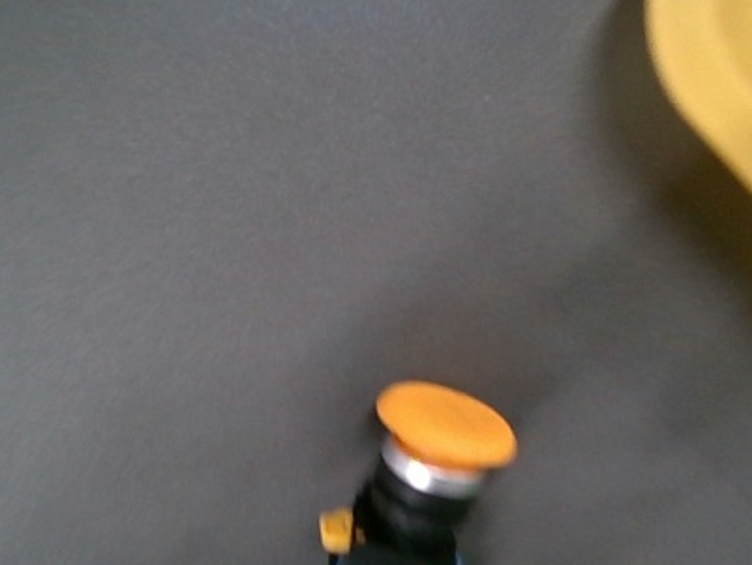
How long is the yellow-capped button seen at 439,425, as best you can tell? I need it in centimeters.
3.9 centimetres.
depth of the yellow-capped button seen at 439,425
I need it in centimeters.
19.4 centimetres.
